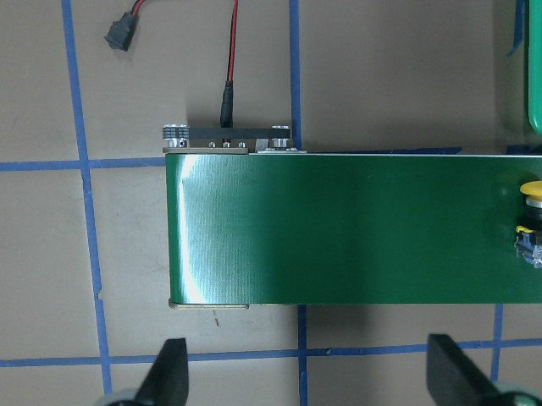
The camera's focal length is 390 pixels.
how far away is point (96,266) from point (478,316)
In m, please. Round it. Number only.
0.46
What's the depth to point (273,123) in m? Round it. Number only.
0.44
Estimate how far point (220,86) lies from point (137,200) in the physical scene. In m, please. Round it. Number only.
0.16
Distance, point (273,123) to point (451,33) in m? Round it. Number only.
0.22
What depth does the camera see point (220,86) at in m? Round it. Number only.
0.43
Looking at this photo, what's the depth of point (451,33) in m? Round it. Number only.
0.43
